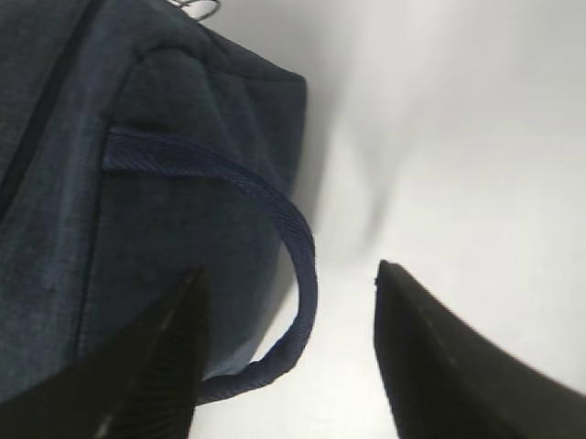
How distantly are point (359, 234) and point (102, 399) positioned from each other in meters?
0.270

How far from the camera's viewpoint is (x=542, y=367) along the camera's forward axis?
0.287 m

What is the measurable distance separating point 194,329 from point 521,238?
0.249 metres

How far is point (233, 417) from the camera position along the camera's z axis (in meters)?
0.370

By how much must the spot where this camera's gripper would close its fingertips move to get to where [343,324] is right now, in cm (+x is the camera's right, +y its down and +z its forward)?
(3.7, 6.4, 21.1)

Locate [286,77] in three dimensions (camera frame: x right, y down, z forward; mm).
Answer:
(-6, -84, 300)

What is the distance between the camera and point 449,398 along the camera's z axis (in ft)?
0.230

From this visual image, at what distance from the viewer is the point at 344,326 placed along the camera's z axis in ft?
1.090

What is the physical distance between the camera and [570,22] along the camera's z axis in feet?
0.896

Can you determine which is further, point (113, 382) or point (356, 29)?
point (356, 29)

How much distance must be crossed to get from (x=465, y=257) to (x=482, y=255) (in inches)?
0.40

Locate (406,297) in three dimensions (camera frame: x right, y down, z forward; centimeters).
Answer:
(2.4, 2.1, 9.7)

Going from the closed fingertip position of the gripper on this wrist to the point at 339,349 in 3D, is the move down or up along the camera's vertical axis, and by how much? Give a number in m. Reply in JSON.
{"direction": "down", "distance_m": 0.084}

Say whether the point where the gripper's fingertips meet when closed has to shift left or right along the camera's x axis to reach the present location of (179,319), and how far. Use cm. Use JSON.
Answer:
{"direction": "left", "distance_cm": 2.3}

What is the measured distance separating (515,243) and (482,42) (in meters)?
0.131

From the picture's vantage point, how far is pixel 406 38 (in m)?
0.309

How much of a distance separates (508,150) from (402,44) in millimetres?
100

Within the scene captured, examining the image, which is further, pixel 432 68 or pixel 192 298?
pixel 432 68

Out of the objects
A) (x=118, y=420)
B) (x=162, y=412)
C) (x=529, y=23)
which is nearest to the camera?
(x=118, y=420)

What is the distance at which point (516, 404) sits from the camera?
62 millimetres

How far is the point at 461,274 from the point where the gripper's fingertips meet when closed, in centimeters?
21.4

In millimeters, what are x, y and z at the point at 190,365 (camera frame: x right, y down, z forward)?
(-23, 36, 101)

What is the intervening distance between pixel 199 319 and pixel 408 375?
0.161 feet

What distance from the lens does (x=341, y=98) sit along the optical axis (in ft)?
1.070

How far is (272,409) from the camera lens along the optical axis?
356 mm

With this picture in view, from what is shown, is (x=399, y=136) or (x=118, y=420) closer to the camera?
(x=118, y=420)

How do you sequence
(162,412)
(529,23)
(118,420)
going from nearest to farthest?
(118,420) < (162,412) < (529,23)
